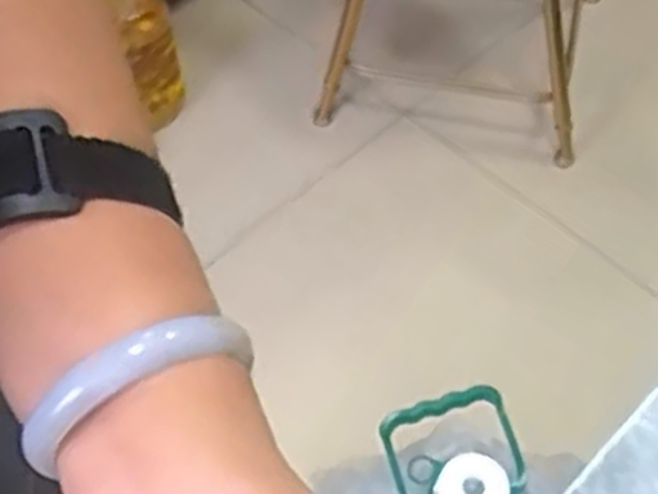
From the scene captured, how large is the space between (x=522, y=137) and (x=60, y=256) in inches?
56.13

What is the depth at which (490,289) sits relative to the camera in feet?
5.405

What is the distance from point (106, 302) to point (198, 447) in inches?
2.02

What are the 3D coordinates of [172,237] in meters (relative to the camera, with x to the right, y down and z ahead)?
(-0.045, -0.003, 0.297)

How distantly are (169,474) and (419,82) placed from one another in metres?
1.559

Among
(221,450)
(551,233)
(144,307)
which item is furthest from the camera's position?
(551,233)

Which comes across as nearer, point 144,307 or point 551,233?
point 144,307

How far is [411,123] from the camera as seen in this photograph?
5.734ft

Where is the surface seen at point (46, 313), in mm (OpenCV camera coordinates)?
(-78, 18, 285)

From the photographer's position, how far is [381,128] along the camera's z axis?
5.850 ft

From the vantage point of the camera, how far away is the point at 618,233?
1.524 m

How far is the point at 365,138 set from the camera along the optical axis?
5.940ft

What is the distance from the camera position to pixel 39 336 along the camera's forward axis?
0.940 feet

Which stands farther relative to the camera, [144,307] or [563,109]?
[563,109]

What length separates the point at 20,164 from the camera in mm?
286

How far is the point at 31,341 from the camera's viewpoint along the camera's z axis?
0.944 feet

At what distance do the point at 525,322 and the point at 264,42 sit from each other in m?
0.739

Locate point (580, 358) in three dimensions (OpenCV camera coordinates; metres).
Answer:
(0.389, 0.170, 1.547)

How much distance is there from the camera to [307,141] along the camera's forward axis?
185.8cm

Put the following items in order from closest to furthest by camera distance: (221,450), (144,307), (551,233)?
1. (221,450)
2. (144,307)
3. (551,233)

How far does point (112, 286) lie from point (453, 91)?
59.11 inches

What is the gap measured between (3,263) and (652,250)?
1332mm
